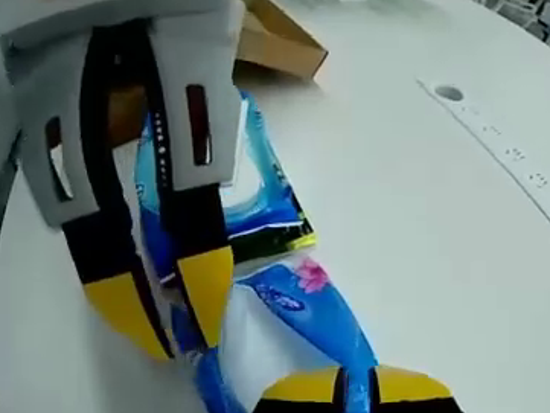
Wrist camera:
By how much does the camera's distance to the socket strip seen at (508,148) exceed its distance to the table seen at (508,308)? Answer in mm.
Answer:
107 millimetres.
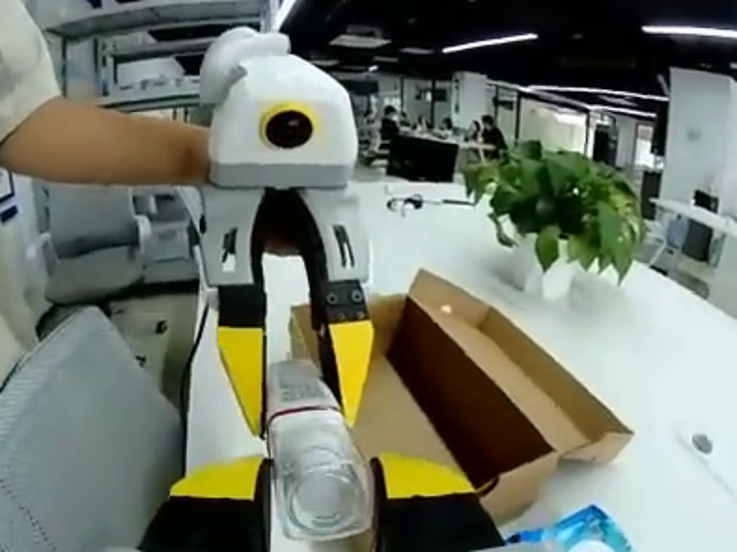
By how much does the camera's distance to the spot at pixel (500,358) exceed its distance to the bottle seen at (316,446)? Answer in mm.
Answer:
394 millimetres.
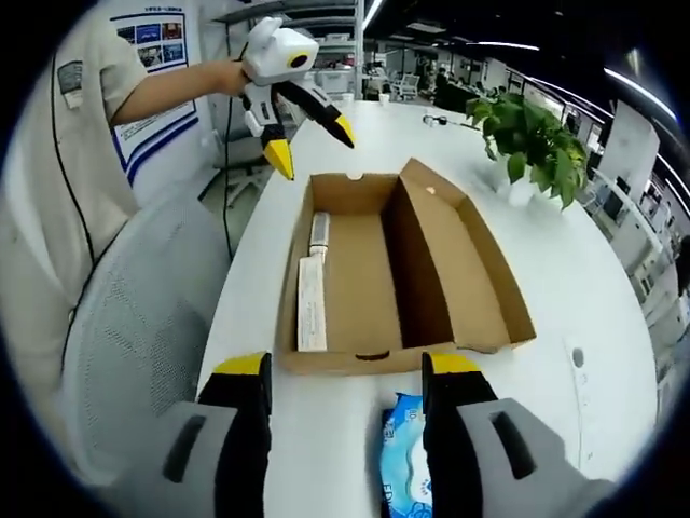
By how much does the camera's distance to the shoe box seen at (356,270) exceed its distance to the white label strip seen at (311,302)? Answer in mm.
Answer:
106 millimetres.
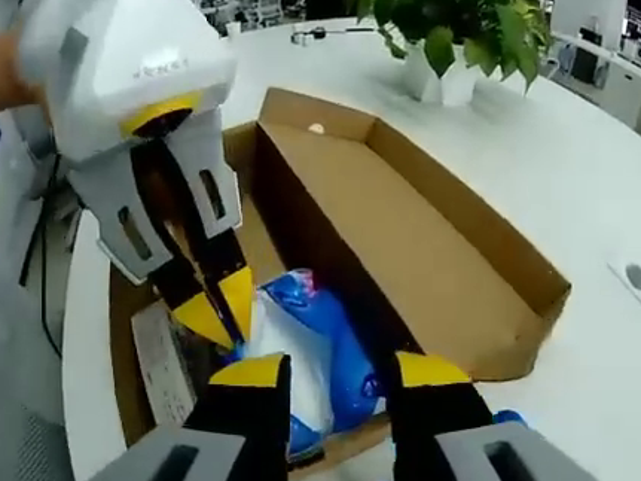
By how much does the camera's distance to the brown lid seen at (420,246) exceed its distance to the spot at pixel (109,112)? Answer in mm.
Answer:
153 millimetres.
